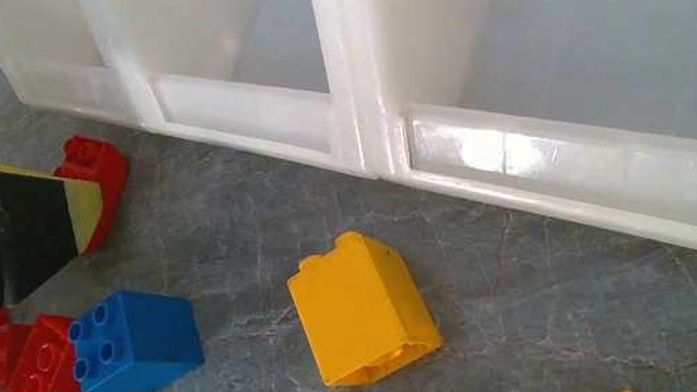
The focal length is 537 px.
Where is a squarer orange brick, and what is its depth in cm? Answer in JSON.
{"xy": [365, 309], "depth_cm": 16.6}
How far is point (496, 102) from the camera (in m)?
0.190
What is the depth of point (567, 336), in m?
0.165
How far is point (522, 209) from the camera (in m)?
0.154
